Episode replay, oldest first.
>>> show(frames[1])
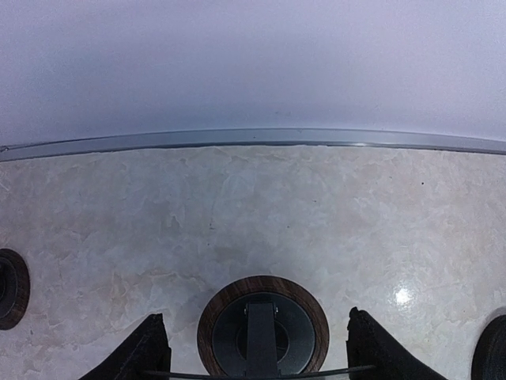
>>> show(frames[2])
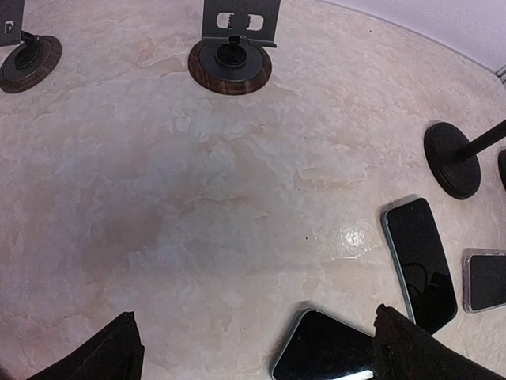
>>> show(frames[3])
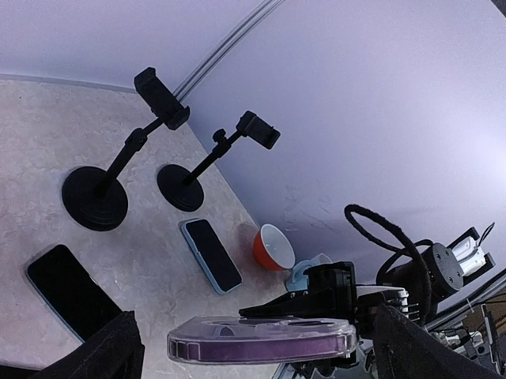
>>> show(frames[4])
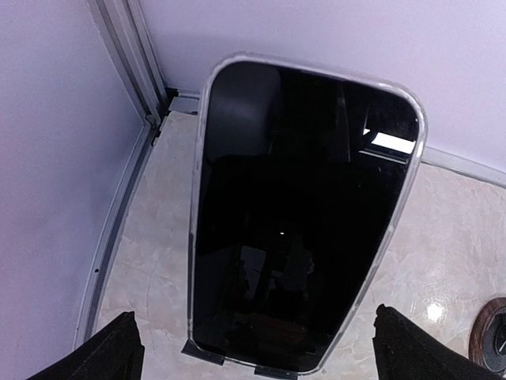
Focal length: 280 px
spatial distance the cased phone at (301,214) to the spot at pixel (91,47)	229 mm
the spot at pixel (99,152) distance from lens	252 mm
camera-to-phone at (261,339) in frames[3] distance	86 mm
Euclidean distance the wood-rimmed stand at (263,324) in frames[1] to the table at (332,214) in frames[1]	148 mm
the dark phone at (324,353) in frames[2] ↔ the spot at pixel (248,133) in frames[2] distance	209 mm
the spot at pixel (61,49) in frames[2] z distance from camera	254 mm
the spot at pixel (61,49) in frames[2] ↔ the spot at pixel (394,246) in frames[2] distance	438 mm
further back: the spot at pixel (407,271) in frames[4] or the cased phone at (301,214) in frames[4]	the spot at pixel (407,271) in frames[4]
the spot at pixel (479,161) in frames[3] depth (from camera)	535 mm
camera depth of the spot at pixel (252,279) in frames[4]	114 mm
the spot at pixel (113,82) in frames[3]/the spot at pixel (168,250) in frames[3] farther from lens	the spot at pixel (113,82) in frames[3]
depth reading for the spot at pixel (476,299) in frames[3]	556 mm
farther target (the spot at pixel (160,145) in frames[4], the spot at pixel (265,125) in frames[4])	the spot at pixel (160,145) in frames[4]
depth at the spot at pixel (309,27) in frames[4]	198 mm
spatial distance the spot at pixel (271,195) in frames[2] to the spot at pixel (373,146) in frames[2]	139 mm
